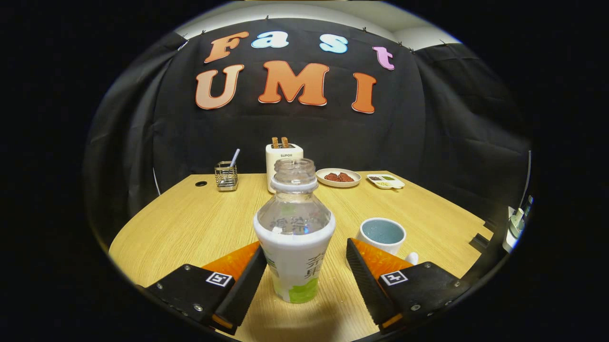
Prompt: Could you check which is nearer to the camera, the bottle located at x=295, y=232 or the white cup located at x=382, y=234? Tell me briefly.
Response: The bottle is in front.

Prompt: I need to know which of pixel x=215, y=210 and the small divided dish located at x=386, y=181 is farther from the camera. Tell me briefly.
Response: The small divided dish located at x=386, y=181 is deeper.

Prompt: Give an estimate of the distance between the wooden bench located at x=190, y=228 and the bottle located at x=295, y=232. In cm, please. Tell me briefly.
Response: They're about 33.0 centimeters apart.

